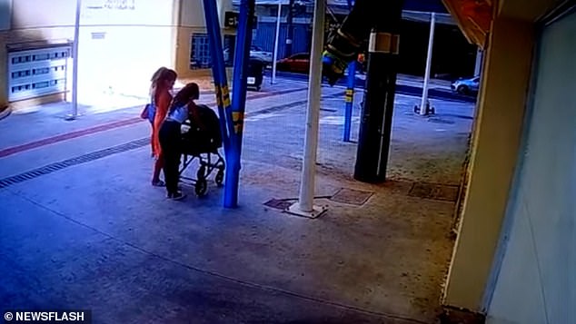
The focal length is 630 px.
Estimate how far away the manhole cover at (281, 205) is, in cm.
655.1
